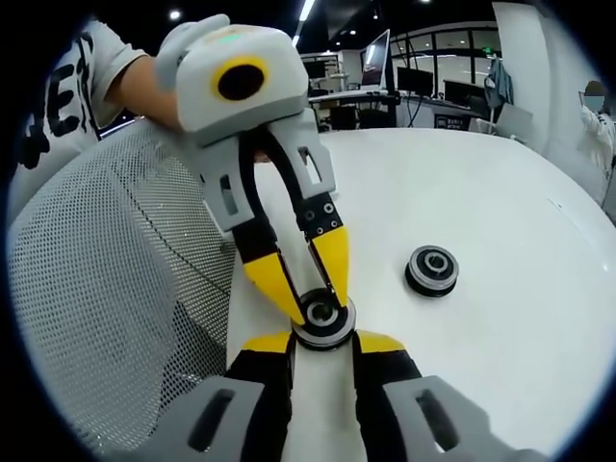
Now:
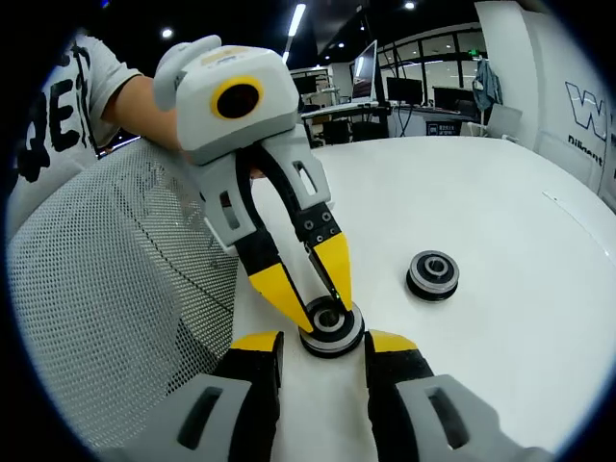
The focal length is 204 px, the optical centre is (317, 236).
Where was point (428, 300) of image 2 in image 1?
[426, 296]
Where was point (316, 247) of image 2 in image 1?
[315, 240]
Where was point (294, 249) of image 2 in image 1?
[293, 238]
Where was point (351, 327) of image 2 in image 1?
[344, 323]
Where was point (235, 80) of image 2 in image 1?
[239, 60]
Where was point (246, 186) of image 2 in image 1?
[249, 170]
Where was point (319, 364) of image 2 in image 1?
[309, 357]
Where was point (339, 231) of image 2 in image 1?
[340, 224]
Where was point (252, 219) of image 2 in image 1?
[251, 206]
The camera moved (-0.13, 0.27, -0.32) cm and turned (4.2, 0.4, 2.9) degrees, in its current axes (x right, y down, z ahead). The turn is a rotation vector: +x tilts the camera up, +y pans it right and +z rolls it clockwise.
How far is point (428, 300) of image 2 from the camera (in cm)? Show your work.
Same point in image 1: (426, 296)
Lens distortion: too large to triangulate
Depth by eye ~ 13.0 cm
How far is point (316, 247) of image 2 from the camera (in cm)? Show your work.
Same point in image 1: (315, 240)
Lens distortion: small
With the camera's turn undone = (315, 240) rotated by (-4.2, -0.4, -2.9) degrees = (314, 255)
Shift in y = 255 - 247 = 8 px, too small to triangulate
Depth by eye ~ 11.6 cm
